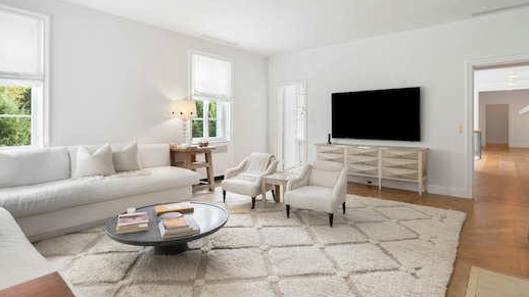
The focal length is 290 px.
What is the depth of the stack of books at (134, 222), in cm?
238.3
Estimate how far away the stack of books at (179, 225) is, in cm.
231.2
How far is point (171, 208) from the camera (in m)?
2.820
